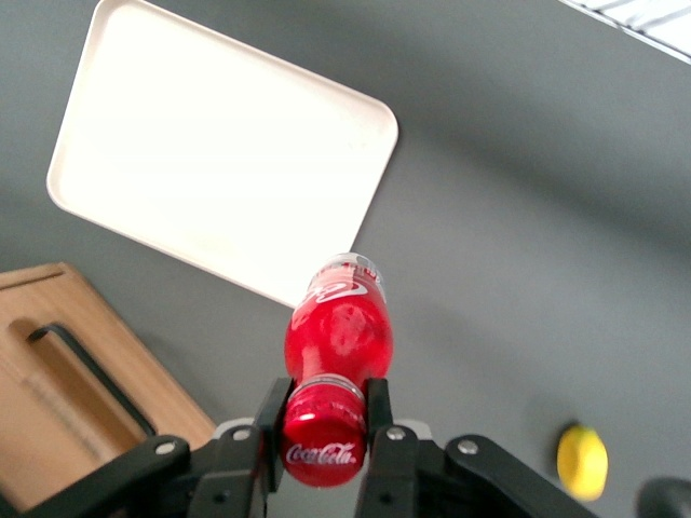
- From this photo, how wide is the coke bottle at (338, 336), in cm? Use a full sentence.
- To grasp the coke bottle at (338, 336), the gripper must open about 3.8 cm.
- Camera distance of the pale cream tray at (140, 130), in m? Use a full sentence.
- Along the camera's viewing axis, the pale cream tray at (140, 130) is 0.487 m out.
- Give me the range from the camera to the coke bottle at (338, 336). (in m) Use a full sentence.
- The coke bottle at (338, 336) sits 0.151 m from the camera.
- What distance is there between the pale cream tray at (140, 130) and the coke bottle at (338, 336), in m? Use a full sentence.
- The vector from the pale cream tray at (140, 130) to the coke bottle at (338, 336) has a length of 0.452 m.
